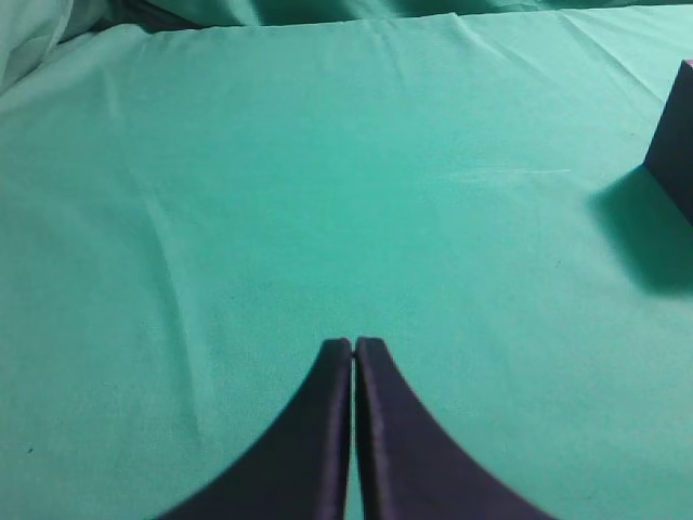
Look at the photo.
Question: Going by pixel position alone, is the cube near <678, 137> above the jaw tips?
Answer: yes

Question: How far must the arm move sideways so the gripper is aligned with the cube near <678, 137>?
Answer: right 21.3 cm

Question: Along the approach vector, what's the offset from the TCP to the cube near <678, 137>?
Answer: 25.3 cm

